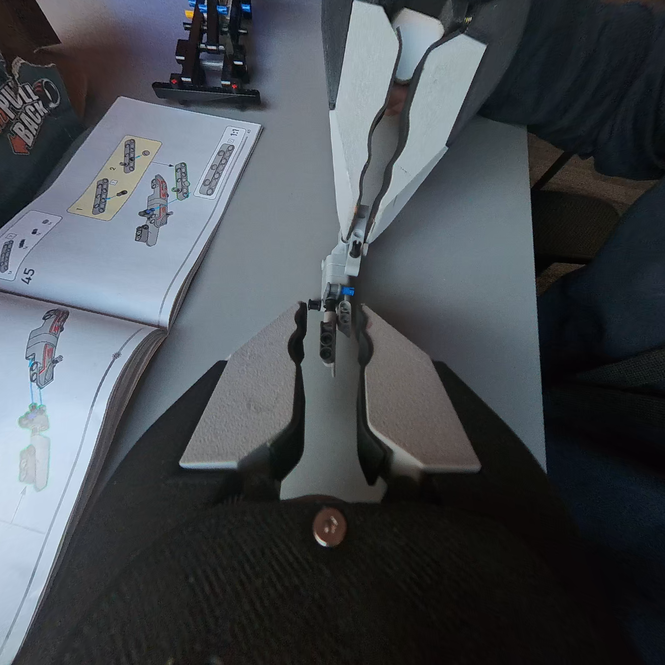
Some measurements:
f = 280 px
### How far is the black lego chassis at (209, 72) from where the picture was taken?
From the viewpoint of this photo, the black lego chassis at (209, 72) is 26.3 centimetres away.

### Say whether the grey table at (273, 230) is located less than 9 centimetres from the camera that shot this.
No

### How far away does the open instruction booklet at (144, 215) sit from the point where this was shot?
The distance from the camera to the open instruction booklet at (144, 215) is 20.3 centimetres.

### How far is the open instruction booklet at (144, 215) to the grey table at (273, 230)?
distance from the open instruction booklet at (144, 215) to the grey table at (273, 230) is roughly 9.3 centimetres

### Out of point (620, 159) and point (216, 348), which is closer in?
Between point (620, 159) and point (216, 348), the one more in the foreground is point (216, 348).

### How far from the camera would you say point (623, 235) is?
From where the picture was taken, point (623, 235) is about 20.4 centimetres away.

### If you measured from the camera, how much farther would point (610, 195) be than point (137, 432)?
The additional distance from the camera to point (610, 195), beyond point (137, 432), is 112.2 centimetres.

